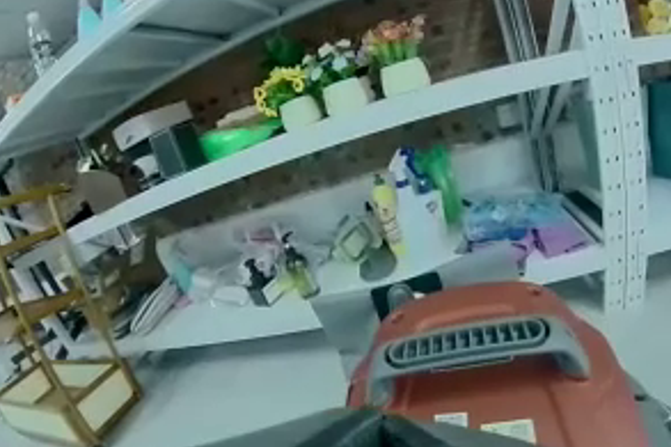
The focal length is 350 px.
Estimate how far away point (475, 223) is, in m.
0.847
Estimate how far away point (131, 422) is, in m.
0.951
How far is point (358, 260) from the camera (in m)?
1.037
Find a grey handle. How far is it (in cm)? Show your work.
Position in the image: (495, 340)
Edge pixels: (370, 370), (577, 343)
Apparent size = sqrt((577 - 370)^2 + (370 - 343)^2) = 209 px
True size: about 13.0 cm
Depth = focal length * true size / apparent size = 350 * 13.0 / 209 = 21.8 cm
